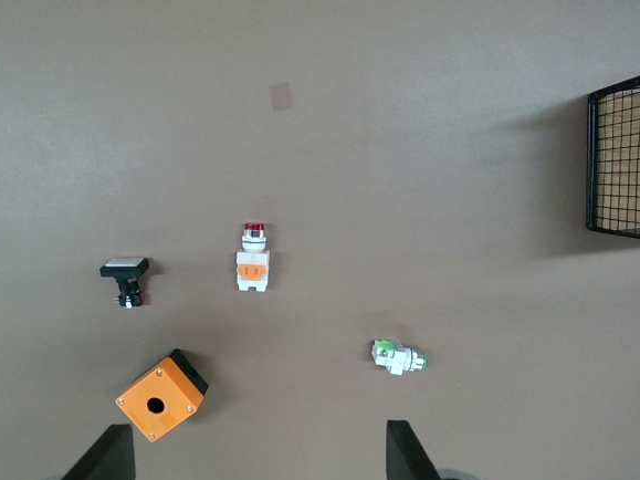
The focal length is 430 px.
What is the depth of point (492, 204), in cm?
51.5
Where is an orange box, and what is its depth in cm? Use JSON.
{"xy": [167, 395], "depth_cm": 51.8}
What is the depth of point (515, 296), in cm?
53.7
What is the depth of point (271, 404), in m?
0.584
